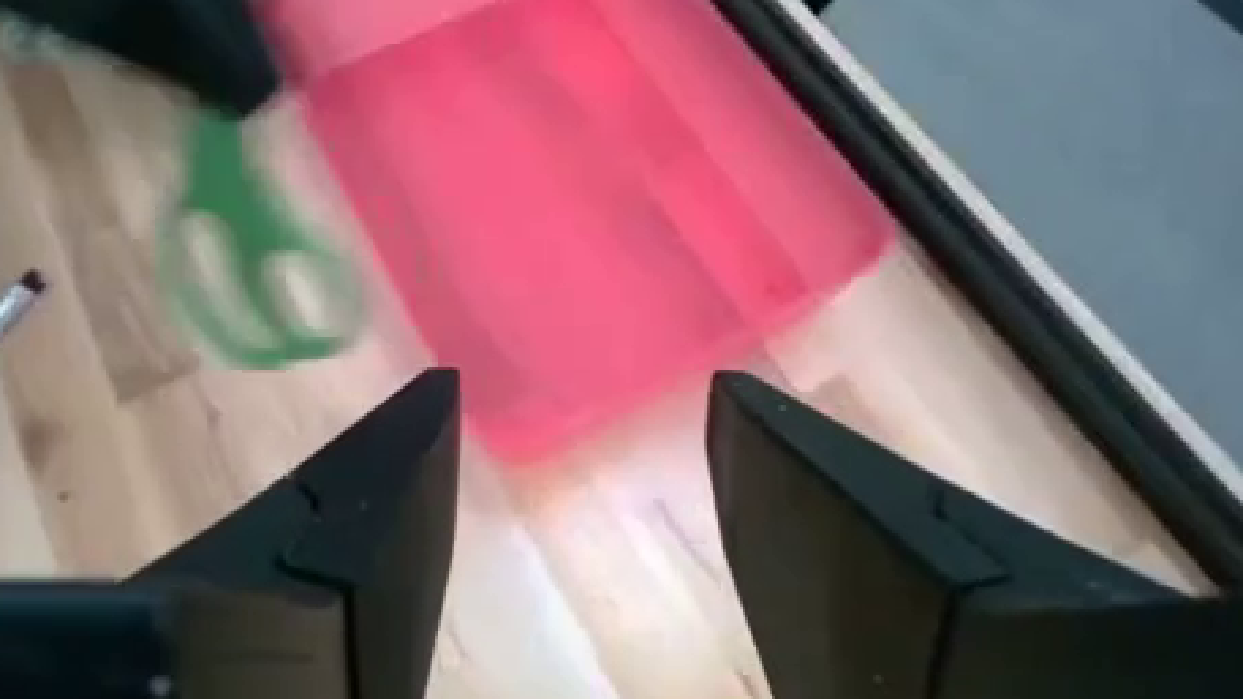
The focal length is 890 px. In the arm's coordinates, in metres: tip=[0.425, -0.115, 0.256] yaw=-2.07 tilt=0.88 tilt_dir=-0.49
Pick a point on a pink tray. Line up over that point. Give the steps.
Pink tray: at (621, 213)
Where the gripper would land: (545, 646)
Error right in the picture ≈ 0.040 m
Error up in the picture ≈ 0.194 m
Picture right, in the arm's axes = (cos(yaw), sin(yaw)) = (cos(-2.07), sin(-2.07)) = (-0.479, -0.878)
Picture up, in the arm's axes = (-sin(yaw), cos(yaw)) = (0.878, -0.479)
Move = error right × picture right + error up × picture up = 0.040 × (-0.479, -0.878) + 0.194 × (0.878, -0.479) = (0.151, -0.128) m
Target = tip + move = (0.425, -0.115) + (0.151, -0.128) = (0.576, -0.243) m
Distance to move = √(0.151² + (-0.128)²) = 0.198 m
Lined up already (within 0.02 m)? 0.198 ≥ 0.02, so no
